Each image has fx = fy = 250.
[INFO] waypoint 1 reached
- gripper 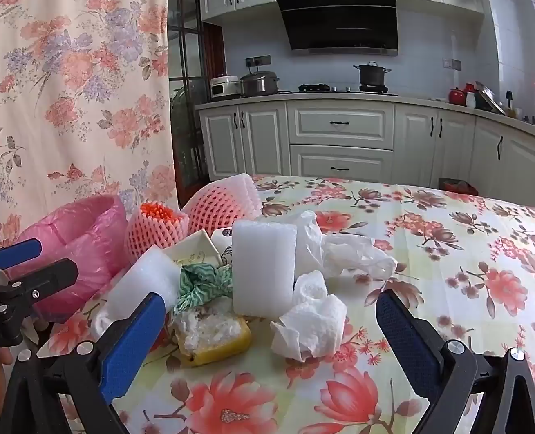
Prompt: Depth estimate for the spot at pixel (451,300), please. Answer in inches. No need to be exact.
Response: 8 inches

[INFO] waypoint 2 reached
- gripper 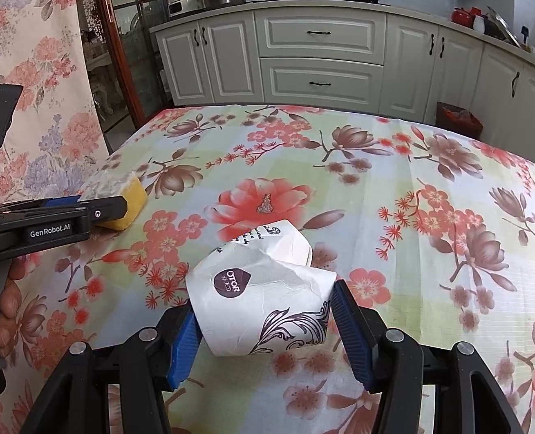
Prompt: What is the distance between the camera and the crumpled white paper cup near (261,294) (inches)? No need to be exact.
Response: 4 inches

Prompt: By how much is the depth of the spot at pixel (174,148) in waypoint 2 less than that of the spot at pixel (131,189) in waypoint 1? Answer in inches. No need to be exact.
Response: 14 inches

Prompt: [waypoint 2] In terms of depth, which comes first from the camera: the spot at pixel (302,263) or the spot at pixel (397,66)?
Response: the spot at pixel (302,263)

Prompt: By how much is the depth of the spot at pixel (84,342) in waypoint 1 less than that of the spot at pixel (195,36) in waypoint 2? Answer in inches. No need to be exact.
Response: 48 inches

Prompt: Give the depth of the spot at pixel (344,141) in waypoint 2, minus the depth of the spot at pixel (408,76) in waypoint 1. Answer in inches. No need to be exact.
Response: -52 inches

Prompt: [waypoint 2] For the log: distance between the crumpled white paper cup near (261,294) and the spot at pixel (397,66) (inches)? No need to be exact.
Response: 59 inches

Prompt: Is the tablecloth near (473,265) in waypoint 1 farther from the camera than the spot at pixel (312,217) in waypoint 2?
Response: yes

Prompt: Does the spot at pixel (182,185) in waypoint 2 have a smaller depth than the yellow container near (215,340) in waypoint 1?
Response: no

